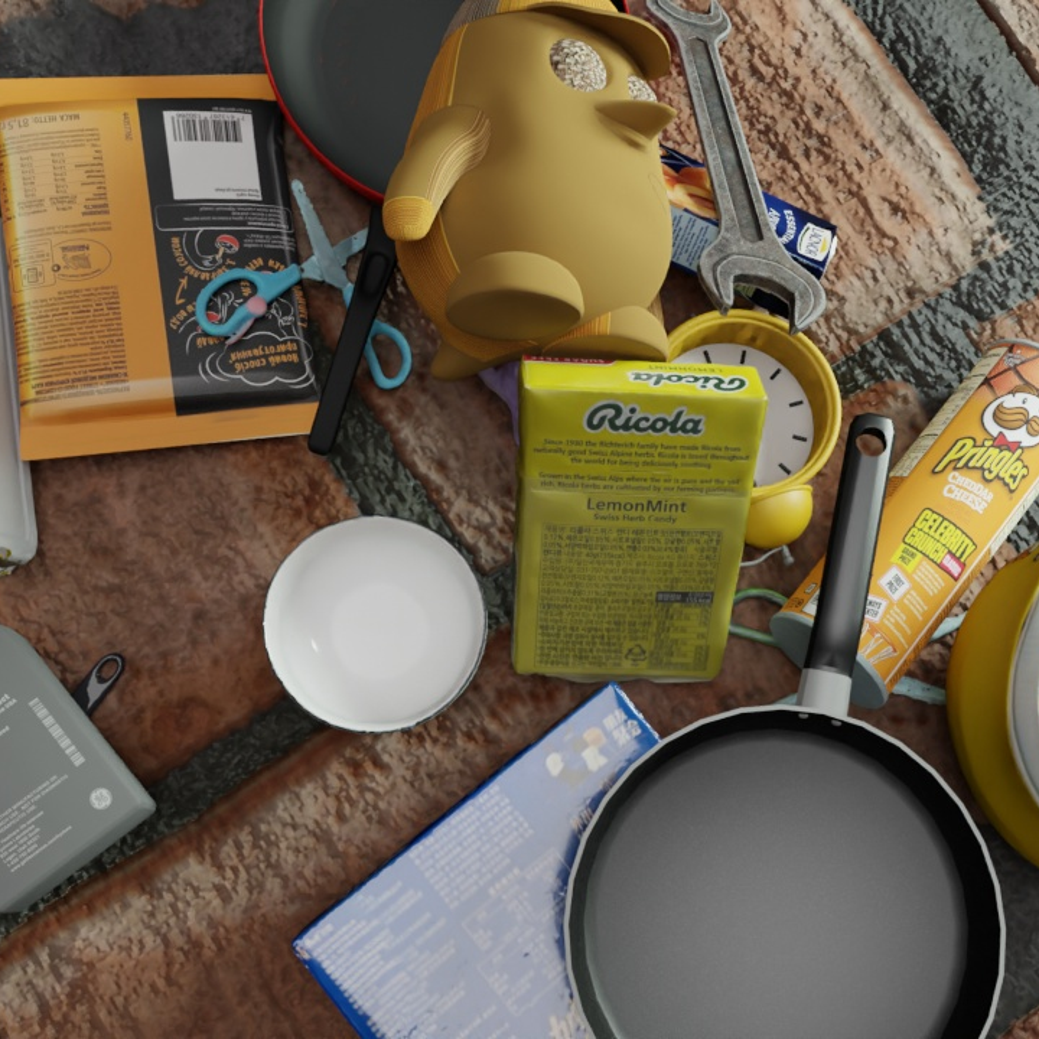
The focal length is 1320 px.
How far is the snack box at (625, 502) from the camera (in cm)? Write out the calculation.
Opposite edges: (641, 361), (641, 680)
Actual size ~ 16.7 cm
Size in the image = 680 - 361 = 319 px
Depth = focal length * actual size / size in the image = 1320 * 16.7 / 319 = 69.1 cm
